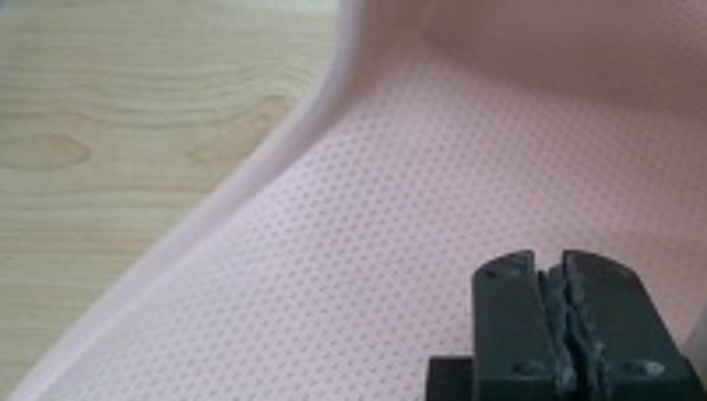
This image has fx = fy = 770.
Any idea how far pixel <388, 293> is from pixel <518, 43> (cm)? 6.6cm
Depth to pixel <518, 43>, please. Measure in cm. 16.9cm
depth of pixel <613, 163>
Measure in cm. 15.1cm
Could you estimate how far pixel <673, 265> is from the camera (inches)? 5.0in
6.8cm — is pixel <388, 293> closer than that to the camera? No
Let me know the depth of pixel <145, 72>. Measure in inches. 8.5in
